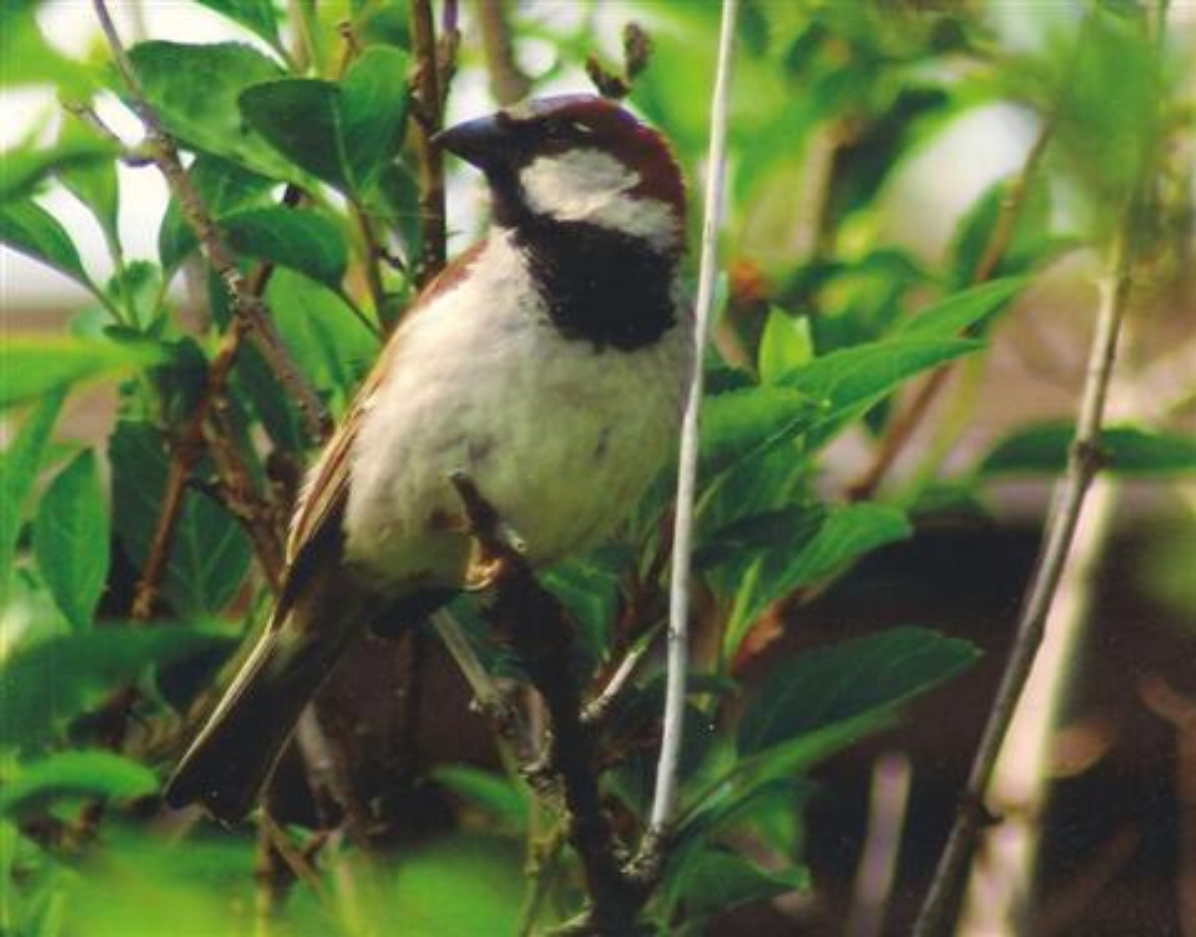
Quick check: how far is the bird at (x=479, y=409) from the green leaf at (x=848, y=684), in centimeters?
I'd say 7.9 cm.

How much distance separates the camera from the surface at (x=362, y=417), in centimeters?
The depth is 53.3 cm.

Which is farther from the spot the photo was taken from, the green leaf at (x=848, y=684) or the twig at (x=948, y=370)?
I'd go with the twig.

